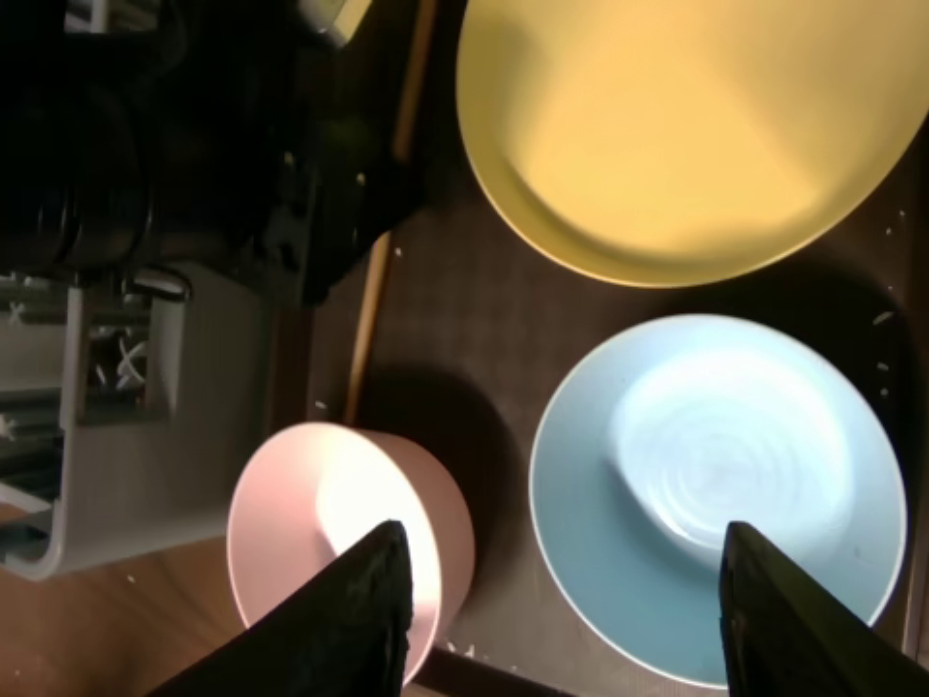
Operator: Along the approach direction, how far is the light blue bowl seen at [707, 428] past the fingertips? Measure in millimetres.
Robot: The approach depth from the fingertips to the light blue bowl seen at [707, 428] is about 136 millimetres.
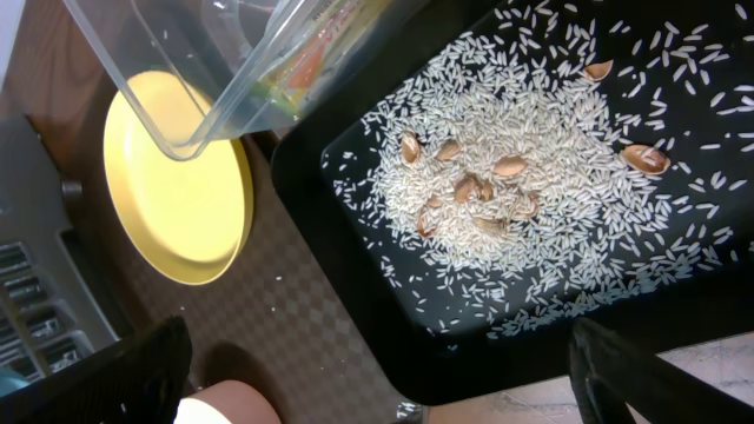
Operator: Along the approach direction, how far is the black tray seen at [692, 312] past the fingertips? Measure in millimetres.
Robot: The approach depth from the fingertips to the black tray seen at [692, 312] is about 70 millimetres.
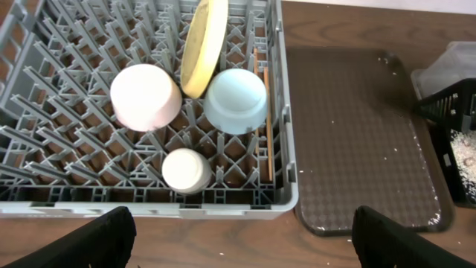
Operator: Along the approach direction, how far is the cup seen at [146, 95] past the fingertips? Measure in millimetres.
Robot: The approach depth from the fingertips to the cup seen at [146, 95] is about 302 millimetres.
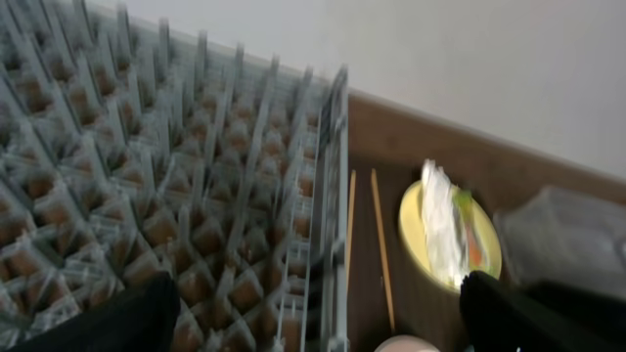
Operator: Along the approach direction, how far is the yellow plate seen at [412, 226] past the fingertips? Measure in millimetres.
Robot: The approach depth from the fingertips to the yellow plate seen at [412, 226] is about 340 millimetres.
